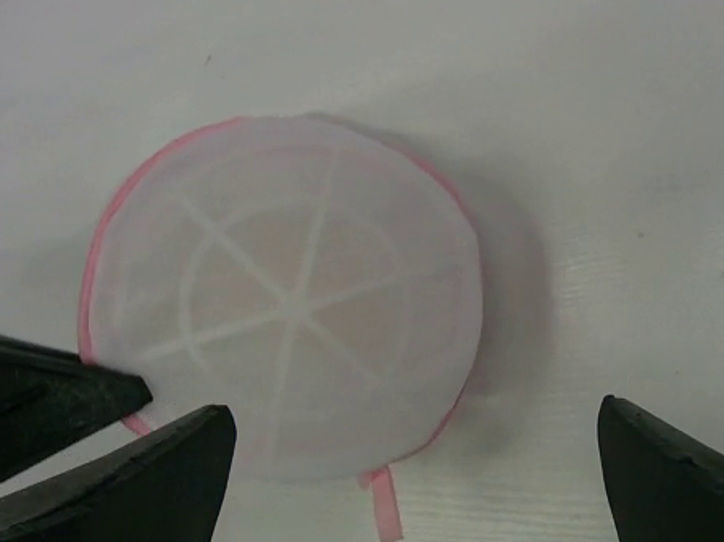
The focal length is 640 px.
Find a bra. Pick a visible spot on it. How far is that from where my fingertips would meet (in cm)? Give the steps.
Where the fingertips would meet: pixel (414, 414), depth: about 14.9 cm
Bra: pixel (265, 286), depth: about 25.9 cm
Forward = object depth - fingertip depth = 25.9 - 14.9 = 11.0 cm
Right of the fingertips: about -6.5 cm
Down from the fingertips: about -3.8 cm
Total distance = sqrt(forward^2 + right^2 + down^2) = sqrt(11.0^2 + (-6.5)^2 + (-3.8)^2) = 13.3 cm
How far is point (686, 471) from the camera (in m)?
0.099
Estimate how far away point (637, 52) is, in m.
0.290
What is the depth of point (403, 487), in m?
0.346
